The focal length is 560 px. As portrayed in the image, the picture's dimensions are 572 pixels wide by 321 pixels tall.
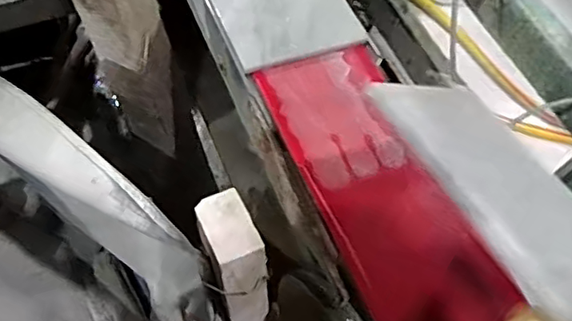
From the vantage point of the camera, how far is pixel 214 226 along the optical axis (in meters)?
0.555

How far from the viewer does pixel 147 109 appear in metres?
0.838

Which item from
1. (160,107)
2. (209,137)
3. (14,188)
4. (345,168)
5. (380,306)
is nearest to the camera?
(380,306)

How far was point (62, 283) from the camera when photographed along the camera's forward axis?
1.170 meters

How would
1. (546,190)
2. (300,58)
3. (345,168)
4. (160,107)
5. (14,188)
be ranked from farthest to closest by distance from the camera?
1. (14,188)
2. (160,107)
3. (300,58)
4. (345,168)
5. (546,190)

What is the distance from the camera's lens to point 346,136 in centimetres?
60.4

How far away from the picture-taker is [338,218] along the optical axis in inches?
22.07

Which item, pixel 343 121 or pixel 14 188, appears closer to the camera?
pixel 343 121

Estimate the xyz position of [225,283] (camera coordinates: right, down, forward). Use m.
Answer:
(-0.062, 0.125, 0.561)

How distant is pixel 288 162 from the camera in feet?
1.904

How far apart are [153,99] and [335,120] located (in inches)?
13.08

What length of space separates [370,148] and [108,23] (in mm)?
385

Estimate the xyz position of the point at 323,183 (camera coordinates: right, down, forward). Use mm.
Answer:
(35, 23, 575)

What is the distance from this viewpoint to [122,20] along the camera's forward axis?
70.8cm

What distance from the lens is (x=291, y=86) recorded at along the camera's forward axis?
0.626 m

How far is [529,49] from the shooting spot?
1137 millimetres

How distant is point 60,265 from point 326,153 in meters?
0.842

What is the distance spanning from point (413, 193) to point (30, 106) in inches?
18.31

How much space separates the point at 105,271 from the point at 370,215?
0.720 meters

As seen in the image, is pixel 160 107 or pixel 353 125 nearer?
pixel 353 125

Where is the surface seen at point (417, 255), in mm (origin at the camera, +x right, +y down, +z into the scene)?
(118, 89, 544)

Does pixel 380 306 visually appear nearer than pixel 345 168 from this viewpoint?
Yes

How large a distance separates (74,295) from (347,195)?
824mm
